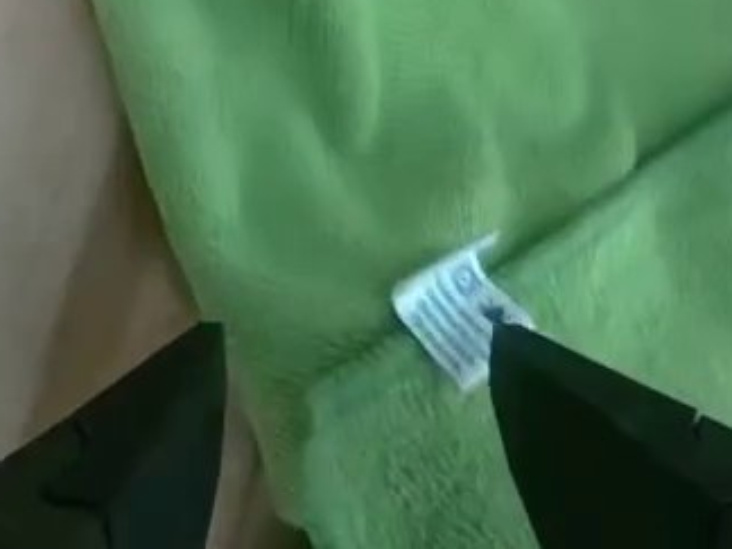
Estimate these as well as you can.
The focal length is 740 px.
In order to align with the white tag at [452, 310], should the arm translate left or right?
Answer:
right
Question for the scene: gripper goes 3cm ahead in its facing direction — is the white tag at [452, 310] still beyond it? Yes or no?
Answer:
No.
